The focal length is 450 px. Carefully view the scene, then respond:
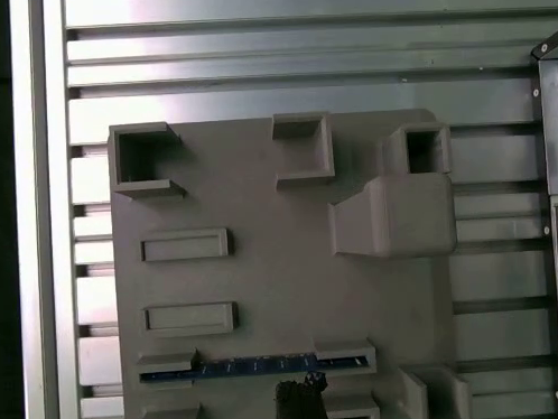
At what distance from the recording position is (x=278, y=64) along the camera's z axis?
302mm

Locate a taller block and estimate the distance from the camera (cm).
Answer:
[390,215], 15.2 cm

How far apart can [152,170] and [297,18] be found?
0.142 metres

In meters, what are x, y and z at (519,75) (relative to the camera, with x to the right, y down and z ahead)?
(0.165, -0.092, 0.310)

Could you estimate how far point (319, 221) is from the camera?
28.9 centimetres

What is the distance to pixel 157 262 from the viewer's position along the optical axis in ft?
0.928

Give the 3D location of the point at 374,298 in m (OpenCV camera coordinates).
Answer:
(0.062, 0.058, 0.288)

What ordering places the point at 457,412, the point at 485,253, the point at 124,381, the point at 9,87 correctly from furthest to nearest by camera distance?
the point at 9,87
the point at 485,253
the point at 124,381
the point at 457,412

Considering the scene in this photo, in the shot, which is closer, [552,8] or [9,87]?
[552,8]

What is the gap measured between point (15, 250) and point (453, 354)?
1080 millimetres

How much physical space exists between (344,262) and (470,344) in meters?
0.102

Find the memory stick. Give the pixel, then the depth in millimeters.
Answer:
(251,368), 265 millimeters

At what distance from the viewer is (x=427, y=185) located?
15.4cm

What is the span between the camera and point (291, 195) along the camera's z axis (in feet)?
0.949

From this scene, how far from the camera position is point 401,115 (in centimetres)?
29.7

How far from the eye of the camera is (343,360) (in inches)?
10.41

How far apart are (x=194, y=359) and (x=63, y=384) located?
0.303ft

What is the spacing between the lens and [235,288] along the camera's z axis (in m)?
0.284

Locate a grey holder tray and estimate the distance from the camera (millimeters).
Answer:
(251, 199), 288 millimeters

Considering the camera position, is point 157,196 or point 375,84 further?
point 375,84
